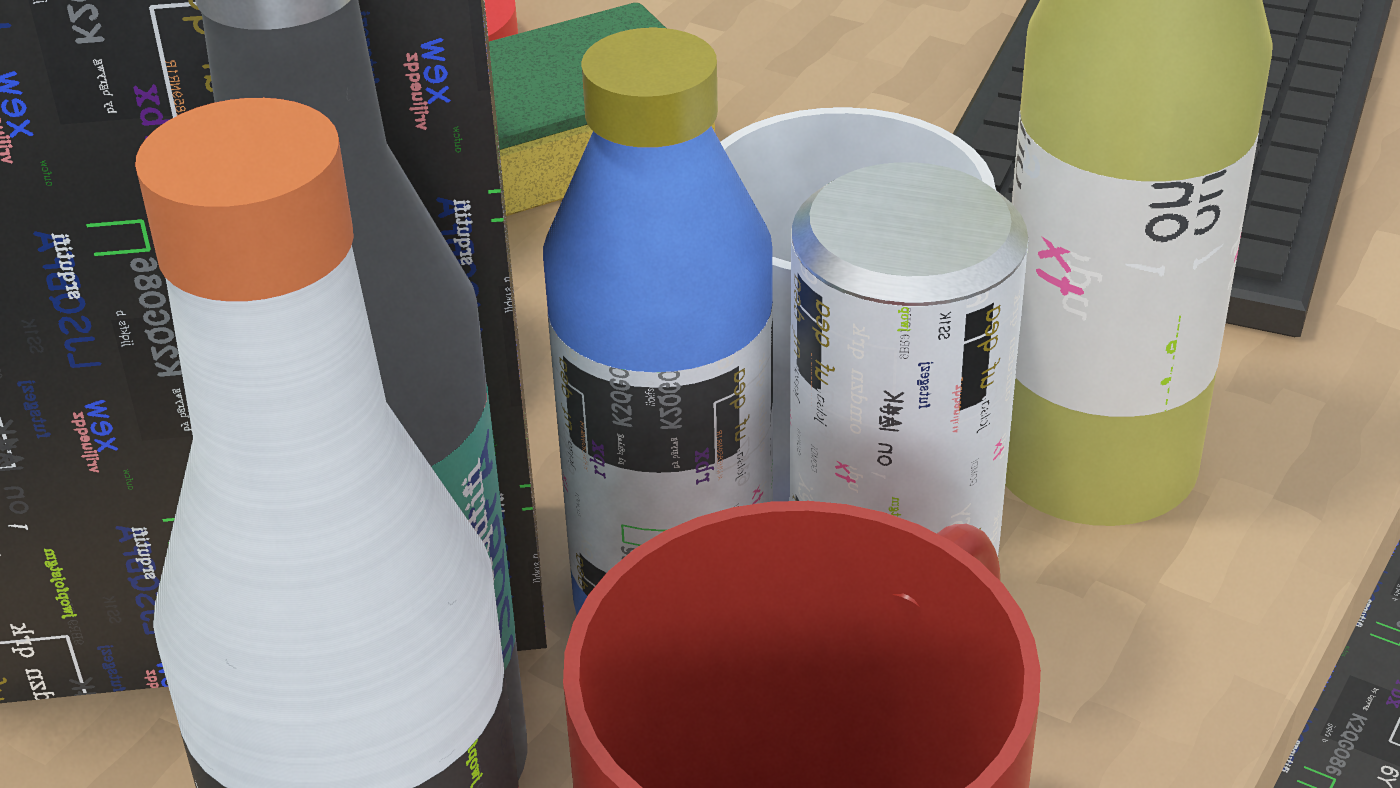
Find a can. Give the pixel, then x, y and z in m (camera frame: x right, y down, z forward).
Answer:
(906, 344), at (0.045, -0.011, 0.448)

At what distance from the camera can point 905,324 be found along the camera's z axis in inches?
17.49

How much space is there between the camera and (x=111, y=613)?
516mm

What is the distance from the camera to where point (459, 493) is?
43.7cm

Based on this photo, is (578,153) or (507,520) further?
(578,153)

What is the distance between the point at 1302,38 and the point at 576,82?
0.27m

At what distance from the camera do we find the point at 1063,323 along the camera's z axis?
536mm

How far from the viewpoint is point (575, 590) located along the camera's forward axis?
21.46 inches

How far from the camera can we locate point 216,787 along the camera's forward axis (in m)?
0.36

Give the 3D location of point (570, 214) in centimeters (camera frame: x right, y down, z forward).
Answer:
(-3.0, -4.1, 47.1)

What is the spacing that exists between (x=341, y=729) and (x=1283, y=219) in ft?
1.36

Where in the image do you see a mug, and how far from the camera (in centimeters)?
(803, 657), 44.4 centimeters

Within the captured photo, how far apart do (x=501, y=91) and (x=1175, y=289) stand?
10.61 inches

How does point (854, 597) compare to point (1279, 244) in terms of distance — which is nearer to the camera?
point (854, 597)

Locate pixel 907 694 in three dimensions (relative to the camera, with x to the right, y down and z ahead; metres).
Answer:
(0.045, 0.065, 0.440)

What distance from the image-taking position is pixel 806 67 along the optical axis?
772 mm

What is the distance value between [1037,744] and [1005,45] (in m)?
0.32

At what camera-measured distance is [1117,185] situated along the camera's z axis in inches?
19.83

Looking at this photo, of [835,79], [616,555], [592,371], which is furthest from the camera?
[835,79]
